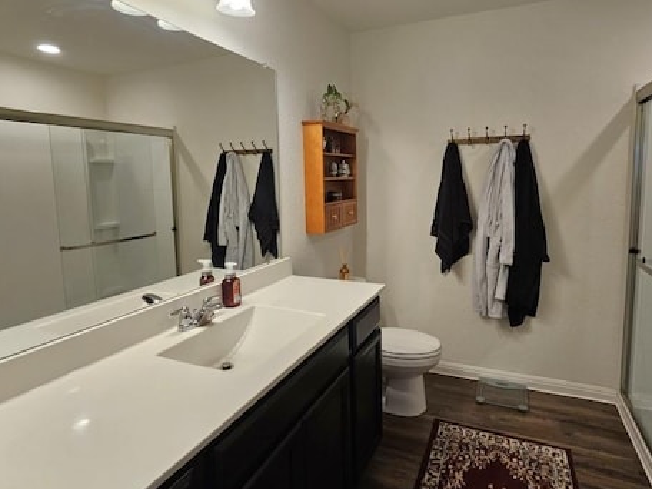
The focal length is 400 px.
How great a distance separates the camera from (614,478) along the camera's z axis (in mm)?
1860

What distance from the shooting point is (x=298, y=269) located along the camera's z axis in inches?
94.5

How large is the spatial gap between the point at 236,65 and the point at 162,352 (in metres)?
1.27

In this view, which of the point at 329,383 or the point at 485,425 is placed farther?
the point at 485,425

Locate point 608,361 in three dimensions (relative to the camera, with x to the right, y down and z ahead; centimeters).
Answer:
(179, 73, 241)

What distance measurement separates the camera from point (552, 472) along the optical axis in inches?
74.5

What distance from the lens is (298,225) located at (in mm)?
2375

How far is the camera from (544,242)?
2354 mm

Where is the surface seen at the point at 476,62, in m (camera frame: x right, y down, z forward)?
(1.01, -1.21, 2.47)

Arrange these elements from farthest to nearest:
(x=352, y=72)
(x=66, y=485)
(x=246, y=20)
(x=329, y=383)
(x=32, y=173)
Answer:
(x=352, y=72)
(x=246, y=20)
(x=329, y=383)
(x=32, y=173)
(x=66, y=485)

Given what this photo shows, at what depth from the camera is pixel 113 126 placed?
1.41m

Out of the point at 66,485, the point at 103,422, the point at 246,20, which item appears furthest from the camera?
the point at 246,20

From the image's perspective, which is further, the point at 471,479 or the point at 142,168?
the point at 471,479

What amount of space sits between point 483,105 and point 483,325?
150 cm

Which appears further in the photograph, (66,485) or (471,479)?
(471,479)

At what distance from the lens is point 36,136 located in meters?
1.21

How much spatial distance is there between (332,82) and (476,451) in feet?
7.77

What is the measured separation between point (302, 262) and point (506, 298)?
134cm

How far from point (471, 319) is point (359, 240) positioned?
100cm

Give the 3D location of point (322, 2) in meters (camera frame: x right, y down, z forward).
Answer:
(-0.01, -1.51, 2.37)

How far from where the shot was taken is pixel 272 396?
117cm

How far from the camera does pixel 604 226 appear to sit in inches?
90.4

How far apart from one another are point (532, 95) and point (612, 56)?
0.47 meters
